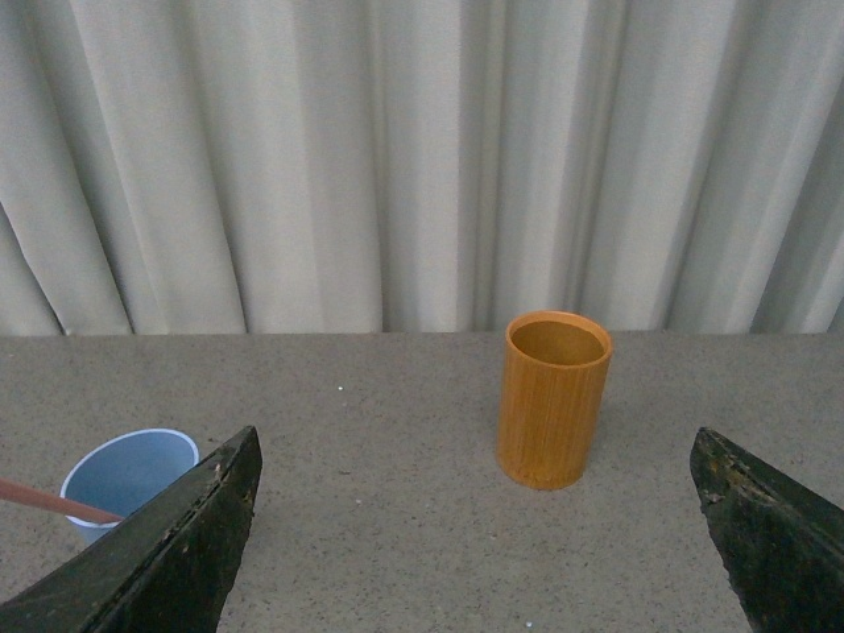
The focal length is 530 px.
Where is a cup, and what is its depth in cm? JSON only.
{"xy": [541, 369], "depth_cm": 37.2}
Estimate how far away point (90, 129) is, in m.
0.55
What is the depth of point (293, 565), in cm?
38.0
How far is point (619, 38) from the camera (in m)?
0.54
